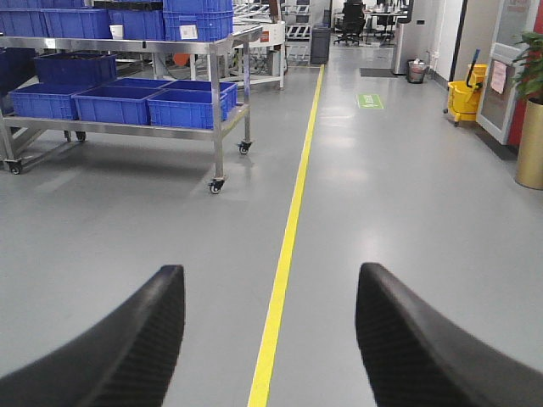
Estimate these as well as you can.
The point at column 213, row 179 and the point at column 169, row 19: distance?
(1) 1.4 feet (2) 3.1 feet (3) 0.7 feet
(2)
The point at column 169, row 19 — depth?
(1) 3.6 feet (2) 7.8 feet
(2)
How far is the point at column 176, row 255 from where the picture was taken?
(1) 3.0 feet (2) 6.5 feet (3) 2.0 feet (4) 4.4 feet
(2)
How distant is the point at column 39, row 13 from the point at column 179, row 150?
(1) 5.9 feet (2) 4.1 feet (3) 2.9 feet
(2)
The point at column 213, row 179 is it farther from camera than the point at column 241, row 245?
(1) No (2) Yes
(2)
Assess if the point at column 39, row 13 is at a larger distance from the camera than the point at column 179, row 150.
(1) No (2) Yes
(1)
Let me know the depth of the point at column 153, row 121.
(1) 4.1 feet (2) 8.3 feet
(2)
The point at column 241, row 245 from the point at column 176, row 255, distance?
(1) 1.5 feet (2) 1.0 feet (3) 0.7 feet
(2)
